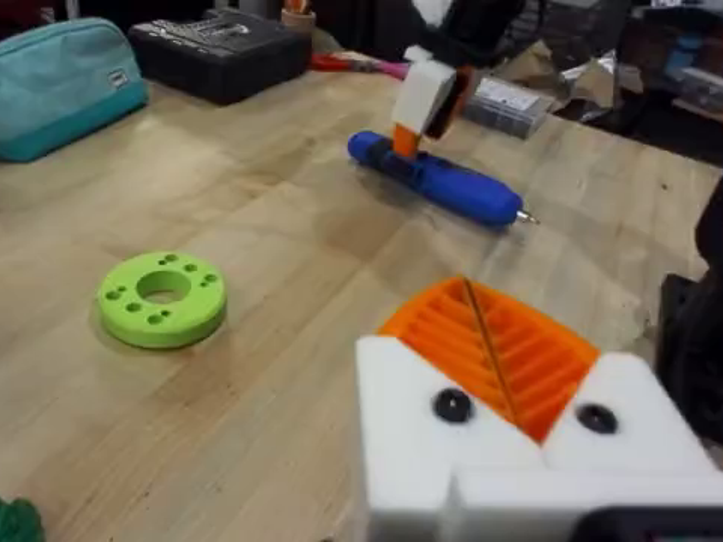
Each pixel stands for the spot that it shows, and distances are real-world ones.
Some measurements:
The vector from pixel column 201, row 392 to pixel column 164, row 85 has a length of 533 mm.
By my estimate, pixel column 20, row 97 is 503 mm from the camera.
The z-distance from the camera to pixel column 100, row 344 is 358 mm.
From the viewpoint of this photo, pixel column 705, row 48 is 1558 mm away.
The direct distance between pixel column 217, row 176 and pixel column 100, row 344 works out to 252 mm.
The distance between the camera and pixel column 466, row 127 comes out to 798 mm.
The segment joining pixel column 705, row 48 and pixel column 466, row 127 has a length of 1166 mm.
